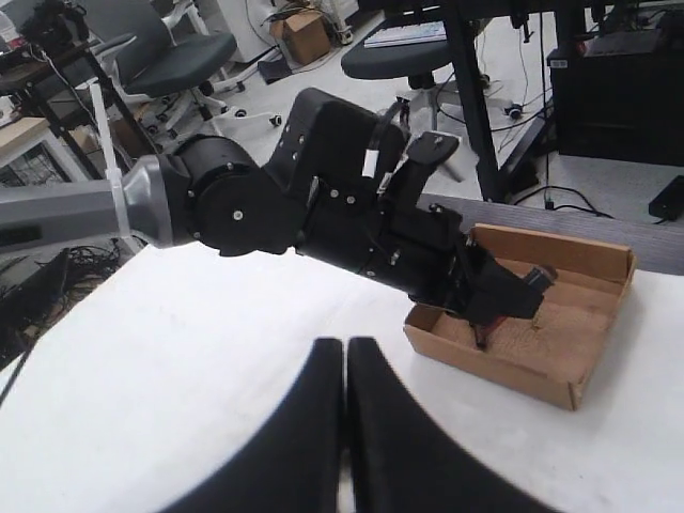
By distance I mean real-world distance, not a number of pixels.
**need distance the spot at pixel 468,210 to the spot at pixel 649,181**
124.6 cm

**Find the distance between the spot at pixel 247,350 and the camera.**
59.6 cm

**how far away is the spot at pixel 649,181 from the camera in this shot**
162.1 cm

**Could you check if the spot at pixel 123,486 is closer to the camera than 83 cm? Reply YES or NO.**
YES

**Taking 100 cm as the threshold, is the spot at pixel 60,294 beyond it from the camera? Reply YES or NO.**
YES

